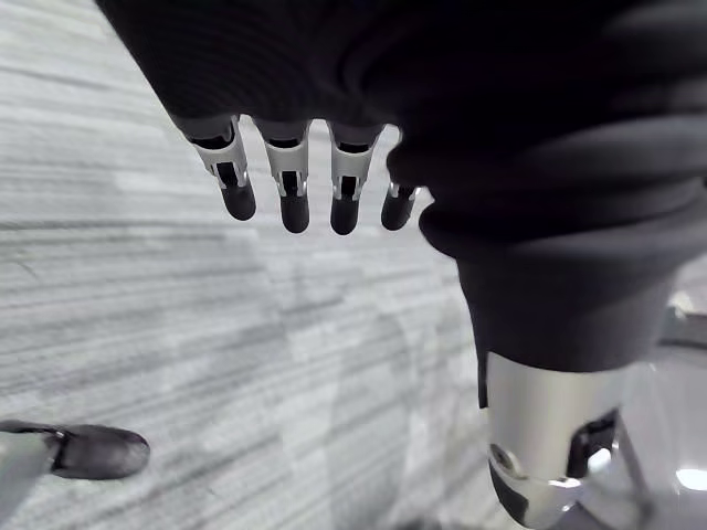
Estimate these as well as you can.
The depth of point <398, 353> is 82.3 cm.
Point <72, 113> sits 56.9 cm from the camera.
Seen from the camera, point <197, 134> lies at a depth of 9.9 cm.
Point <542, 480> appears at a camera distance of 13.2 cm.
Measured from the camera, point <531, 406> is 11.0 cm away.
